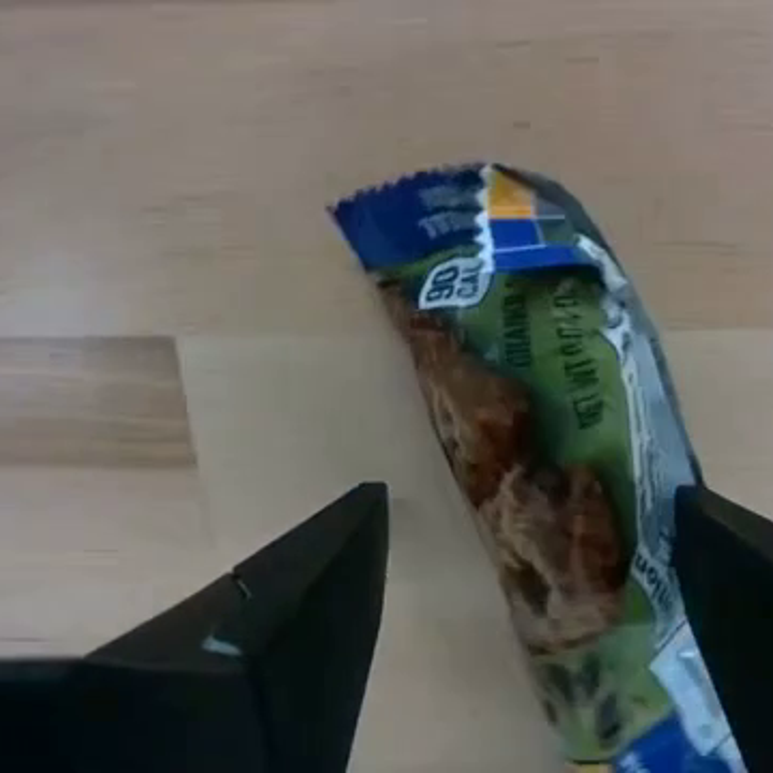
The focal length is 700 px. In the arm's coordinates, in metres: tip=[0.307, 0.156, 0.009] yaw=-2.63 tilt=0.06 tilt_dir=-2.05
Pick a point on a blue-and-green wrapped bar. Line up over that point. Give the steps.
Blue-and-green wrapped bar: pixel (550, 430)
Going straight down, the gripper lands at: (532, 514)
Gap right in the picture ≈ -0.001 m
Gap up in the picture ≈ 0.022 m
Picture right, in the arm's axes = (cos(yaw), sin(yaw)) = (cos(-2.63), sin(-2.63)) = (-0.872, -0.490)
Picture up, in the arm's axes = (-sin(yaw), cos(yaw)) = (0.490, -0.872)
Move = gap right × picture right + gap up × picture up = -0.001 × (-0.872, -0.490) + 0.022 × (0.490, -0.872) = (0.012, -0.019) m
Target = tip + move = (0.307, 0.156) + (0.012, -0.019) = (0.319, 0.137) m
Distance to move = √(0.012² + (-0.019)²) = 0.022 m
Lined up before moving (within 0.02 m)? 0.022 ≥ 0.02, so no
